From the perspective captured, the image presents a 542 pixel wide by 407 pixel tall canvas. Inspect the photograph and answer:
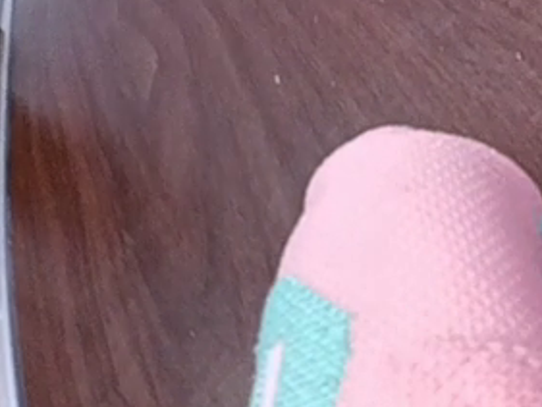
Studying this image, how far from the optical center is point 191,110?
0.23m

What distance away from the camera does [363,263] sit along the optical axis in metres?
0.08

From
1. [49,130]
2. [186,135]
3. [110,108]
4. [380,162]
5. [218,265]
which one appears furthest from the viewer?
[49,130]

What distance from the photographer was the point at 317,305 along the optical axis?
0.08 metres

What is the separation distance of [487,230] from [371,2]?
13.9 centimetres

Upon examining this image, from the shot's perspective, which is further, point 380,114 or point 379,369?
point 380,114

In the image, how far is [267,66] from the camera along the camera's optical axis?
0.21 meters

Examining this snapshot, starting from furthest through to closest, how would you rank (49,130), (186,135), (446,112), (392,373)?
(49,130) > (186,135) > (446,112) > (392,373)

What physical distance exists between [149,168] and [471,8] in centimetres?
11.8

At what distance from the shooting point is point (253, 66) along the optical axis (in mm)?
220

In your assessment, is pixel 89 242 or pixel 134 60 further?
pixel 134 60

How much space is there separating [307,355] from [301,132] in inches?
4.61

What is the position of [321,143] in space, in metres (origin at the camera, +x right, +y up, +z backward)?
(0.014, 0.016, -0.180)

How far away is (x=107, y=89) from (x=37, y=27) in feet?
0.51

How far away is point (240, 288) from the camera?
0.560 feet

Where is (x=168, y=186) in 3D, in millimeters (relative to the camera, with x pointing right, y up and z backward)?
(-34, 6, -214)

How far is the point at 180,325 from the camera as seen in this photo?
17.8 cm

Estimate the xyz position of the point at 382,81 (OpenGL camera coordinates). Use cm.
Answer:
(3.0, 3.4, -17.8)

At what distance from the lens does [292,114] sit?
19.4cm

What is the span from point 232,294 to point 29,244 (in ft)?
0.41

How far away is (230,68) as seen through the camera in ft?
0.75

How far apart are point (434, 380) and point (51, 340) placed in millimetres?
180
